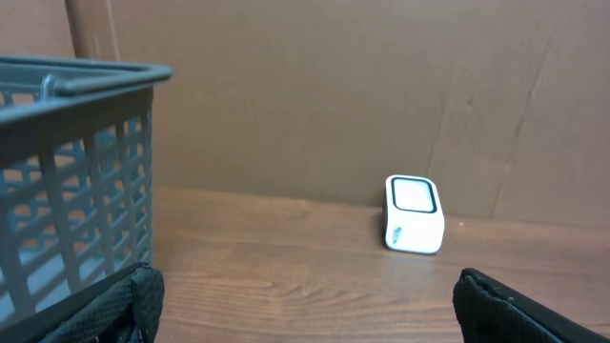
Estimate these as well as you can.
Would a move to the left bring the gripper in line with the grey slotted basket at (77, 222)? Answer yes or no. Yes.
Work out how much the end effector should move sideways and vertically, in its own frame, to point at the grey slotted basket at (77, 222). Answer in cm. Move the gripper 16.5 centimeters left and 5.8 centimeters down.
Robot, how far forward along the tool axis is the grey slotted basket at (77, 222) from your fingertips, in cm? Still 11.3 centimeters.
